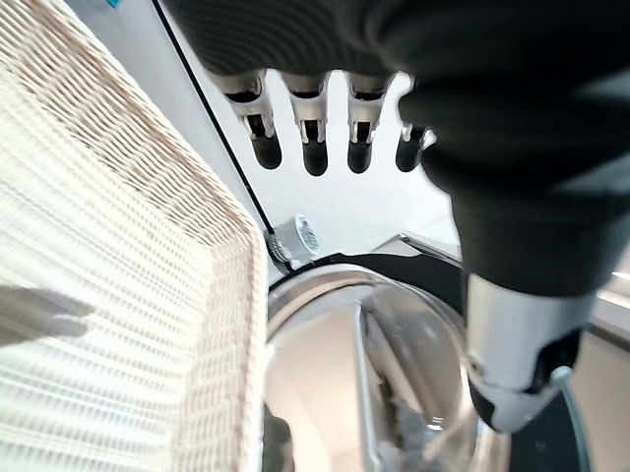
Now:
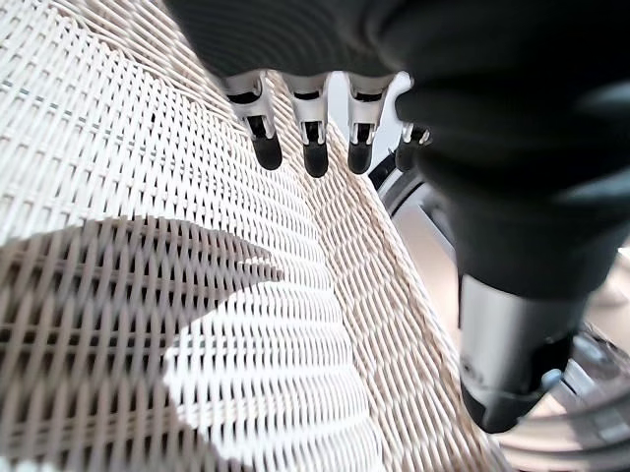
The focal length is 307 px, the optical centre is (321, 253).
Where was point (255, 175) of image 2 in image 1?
[164, 258]
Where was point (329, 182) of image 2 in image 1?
[232, 275]
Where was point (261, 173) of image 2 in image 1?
[171, 257]
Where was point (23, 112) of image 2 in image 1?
out of view
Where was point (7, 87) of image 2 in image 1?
out of view
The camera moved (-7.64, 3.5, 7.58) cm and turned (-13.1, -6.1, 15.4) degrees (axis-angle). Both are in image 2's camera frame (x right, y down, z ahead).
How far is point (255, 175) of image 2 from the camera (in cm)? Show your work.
Match in image 1: (164, 258)
Lens distortion: small
With the camera's turn undone = (164, 258) rotated by (13.1, 6.1, -15.4) degrees = (199, 225)
Shift in x = 199 - 255 = -56 px
Pixels from centre = 199 - 321 = -122 px
Depth = (focal length * move right - pixels from centre * move ahead) / shift = (307 * (-7.64) - (-122) * 7.58) / (-56) = (-2345.48 - (-924.76)) / (-56) = -1420.72 / (-56) = 25.4 cm
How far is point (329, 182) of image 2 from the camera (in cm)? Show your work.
Match in image 1: (232, 275)
Lens distortion: small
With the camera's turn undone = (232, 275) rotated by (13.1, 6.1, -15.4) degrees = (266, 224)
Shift in x = 266 - 329 = -63 px
Pixels from centre = 266 - 321 = -55 px
Depth = (focal length * move right - pixels from centre * move ahead) / shift = (307 * (-7.64) - (-55) * 7.58) / (-63) = (-2345.48 - (-416.9)) / (-63) = -1928.58 / (-63) = 30.6 cm
